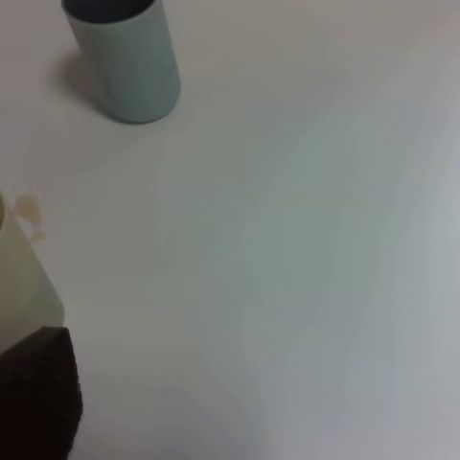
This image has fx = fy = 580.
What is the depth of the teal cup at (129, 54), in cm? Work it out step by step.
True size ≈ 5.9 cm
Edges: (90, 65), (171, 44)
Size in pixels = √((171 - 90)² + (65 - 44)²) = 84 px
Depth = focal length × true size / size in pixels = 580 × 5.9 / 84 = 40.7 cm
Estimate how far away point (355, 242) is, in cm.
39.8
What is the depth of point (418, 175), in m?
0.436
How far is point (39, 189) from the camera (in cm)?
42.9
